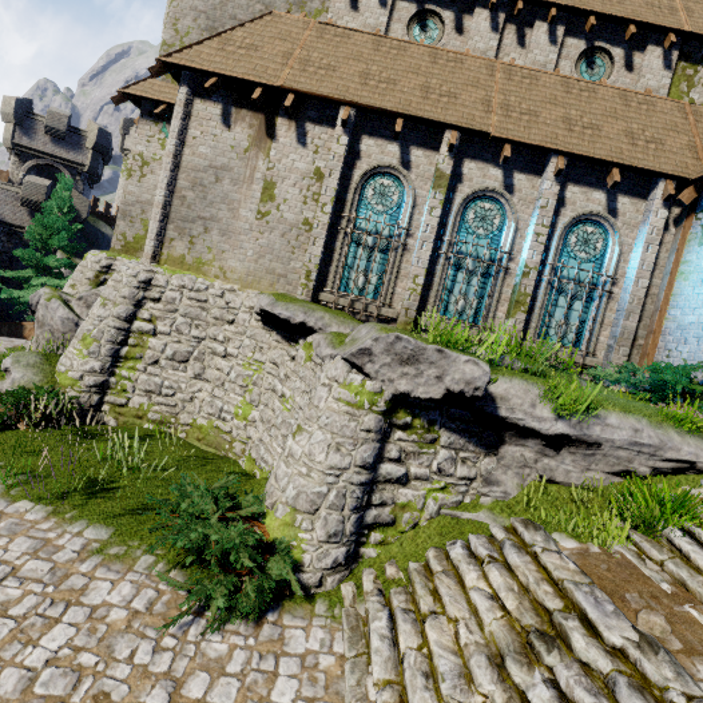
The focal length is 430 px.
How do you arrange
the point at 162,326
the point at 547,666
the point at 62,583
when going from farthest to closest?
the point at 162,326 → the point at 62,583 → the point at 547,666

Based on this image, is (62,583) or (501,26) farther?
(501,26)

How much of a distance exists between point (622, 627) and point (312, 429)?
4753 millimetres

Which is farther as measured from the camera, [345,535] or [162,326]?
[162,326]

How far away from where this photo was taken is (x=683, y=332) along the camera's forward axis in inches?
440

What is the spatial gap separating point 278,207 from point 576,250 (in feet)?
28.7

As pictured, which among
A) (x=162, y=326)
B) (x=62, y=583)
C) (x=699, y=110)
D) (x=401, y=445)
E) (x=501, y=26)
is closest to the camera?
(x=62, y=583)

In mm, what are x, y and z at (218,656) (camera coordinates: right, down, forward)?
(-1648, 3771, 5517)

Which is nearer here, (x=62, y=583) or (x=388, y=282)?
(x=62, y=583)

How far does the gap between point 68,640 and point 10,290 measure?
26265 mm

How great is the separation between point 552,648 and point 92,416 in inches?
457

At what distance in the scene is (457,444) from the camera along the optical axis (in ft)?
26.4

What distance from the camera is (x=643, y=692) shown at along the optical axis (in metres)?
4.33

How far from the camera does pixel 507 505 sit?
7963mm

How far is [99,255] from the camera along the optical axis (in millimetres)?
15136

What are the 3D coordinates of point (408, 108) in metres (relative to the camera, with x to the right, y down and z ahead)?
(1.59, -6.79, 11.59)

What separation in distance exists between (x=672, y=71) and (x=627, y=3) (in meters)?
2.87

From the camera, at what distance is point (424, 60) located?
41.9ft

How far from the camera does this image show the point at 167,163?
1218cm

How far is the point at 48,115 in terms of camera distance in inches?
1224

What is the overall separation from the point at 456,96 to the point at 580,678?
13140 mm

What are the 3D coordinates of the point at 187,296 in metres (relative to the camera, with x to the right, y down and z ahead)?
(-4.68, -1.61, 12.16)

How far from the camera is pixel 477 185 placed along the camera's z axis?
12.1m
